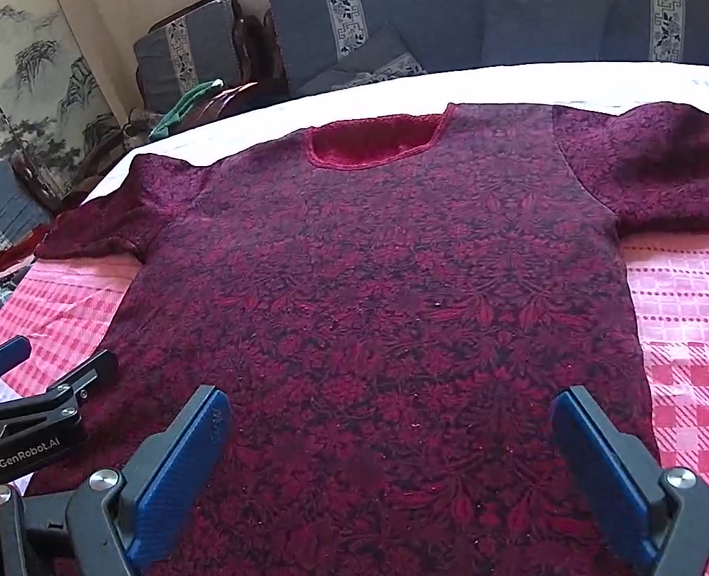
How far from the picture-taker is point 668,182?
27.7cm

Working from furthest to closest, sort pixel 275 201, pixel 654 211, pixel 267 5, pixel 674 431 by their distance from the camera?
pixel 267 5
pixel 275 201
pixel 654 211
pixel 674 431

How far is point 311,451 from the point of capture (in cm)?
21.4

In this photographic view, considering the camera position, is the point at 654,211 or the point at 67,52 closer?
the point at 654,211

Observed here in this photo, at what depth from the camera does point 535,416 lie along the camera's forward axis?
0.615ft

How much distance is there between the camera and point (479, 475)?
0.586ft

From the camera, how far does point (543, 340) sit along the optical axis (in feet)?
0.701

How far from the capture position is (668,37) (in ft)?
2.684

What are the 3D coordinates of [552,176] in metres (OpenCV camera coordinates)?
(0.162, -0.092, 0.315)

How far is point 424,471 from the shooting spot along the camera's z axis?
18.8 centimetres

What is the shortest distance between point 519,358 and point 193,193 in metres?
0.417

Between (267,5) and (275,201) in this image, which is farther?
(267,5)

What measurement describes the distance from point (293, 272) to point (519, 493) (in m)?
0.221

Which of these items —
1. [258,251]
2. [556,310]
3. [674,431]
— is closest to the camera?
[674,431]

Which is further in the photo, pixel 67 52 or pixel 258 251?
pixel 67 52

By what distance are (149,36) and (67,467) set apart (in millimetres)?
1824

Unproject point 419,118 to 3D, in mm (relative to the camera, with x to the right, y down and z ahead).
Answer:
(67, -179, 421)

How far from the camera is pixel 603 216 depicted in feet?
0.866

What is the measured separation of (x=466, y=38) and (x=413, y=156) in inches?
38.42

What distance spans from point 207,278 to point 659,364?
341 mm

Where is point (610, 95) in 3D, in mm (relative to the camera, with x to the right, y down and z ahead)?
(295, -225, 394)

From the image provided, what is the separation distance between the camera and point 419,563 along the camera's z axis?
15.9 cm

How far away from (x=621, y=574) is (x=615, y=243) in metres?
0.208
